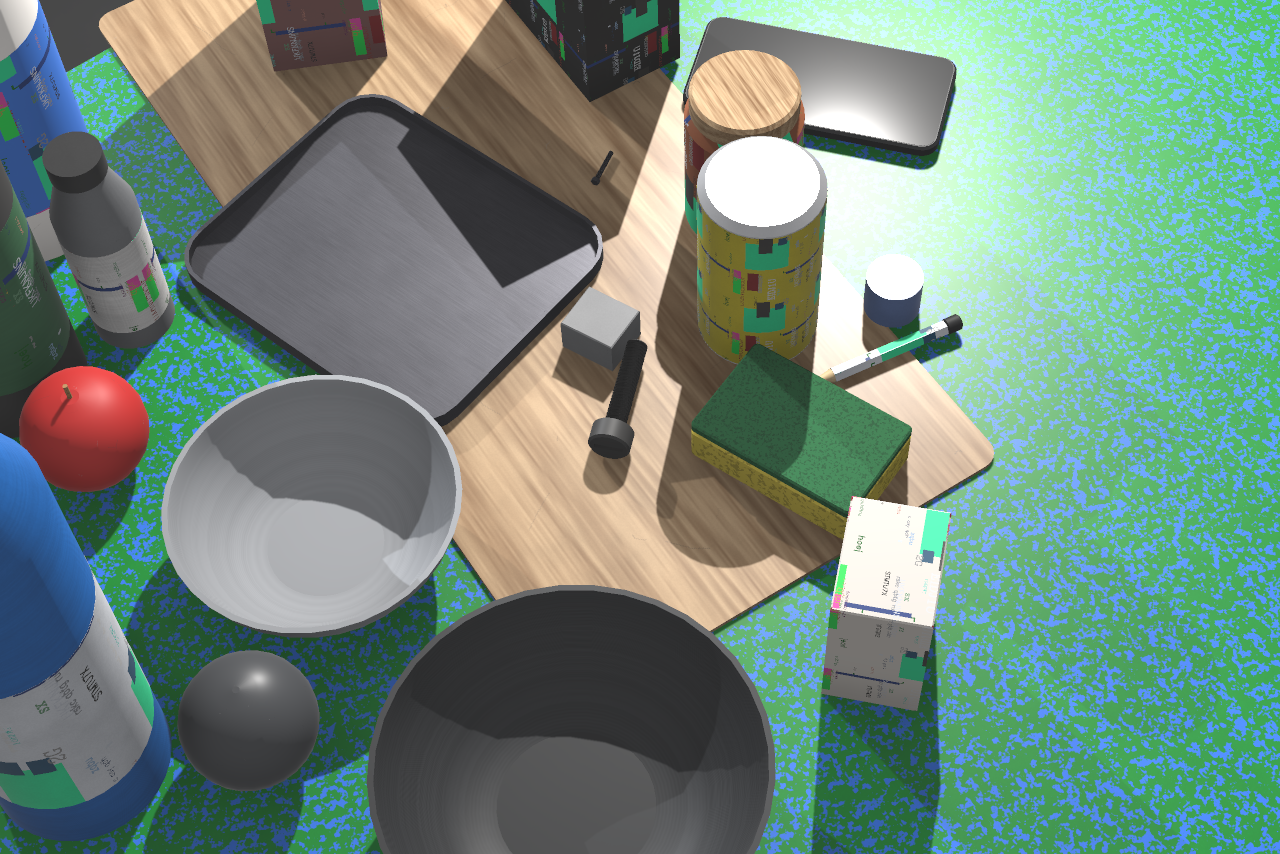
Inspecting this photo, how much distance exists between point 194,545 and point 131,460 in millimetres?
64

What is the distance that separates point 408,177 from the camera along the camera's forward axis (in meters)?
1.22

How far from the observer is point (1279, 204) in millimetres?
1203

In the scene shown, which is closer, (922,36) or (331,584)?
(331,584)

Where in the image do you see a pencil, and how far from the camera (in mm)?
[894,349], 1142 mm

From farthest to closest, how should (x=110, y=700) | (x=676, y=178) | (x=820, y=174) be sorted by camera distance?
(x=676, y=178) → (x=820, y=174) → (x=110, y=700)

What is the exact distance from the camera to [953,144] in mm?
1233

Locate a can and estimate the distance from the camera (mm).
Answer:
(759, 247), 1054 mm

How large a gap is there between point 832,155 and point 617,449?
9.55 inches

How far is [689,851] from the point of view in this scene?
3.242ft

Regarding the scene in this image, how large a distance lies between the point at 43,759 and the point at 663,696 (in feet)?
0.95

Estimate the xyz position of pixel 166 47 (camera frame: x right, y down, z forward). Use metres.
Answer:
(-0.288, -0.231, 1.287)

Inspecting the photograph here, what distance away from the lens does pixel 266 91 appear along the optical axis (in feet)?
4.15

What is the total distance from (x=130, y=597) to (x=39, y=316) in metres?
0.15

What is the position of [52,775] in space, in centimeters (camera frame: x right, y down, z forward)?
(-26.4, 15.7, 95.0)

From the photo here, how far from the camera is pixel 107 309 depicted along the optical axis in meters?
1.14

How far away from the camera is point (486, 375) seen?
1138mm

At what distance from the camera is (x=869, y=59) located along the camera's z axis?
125.6 cm
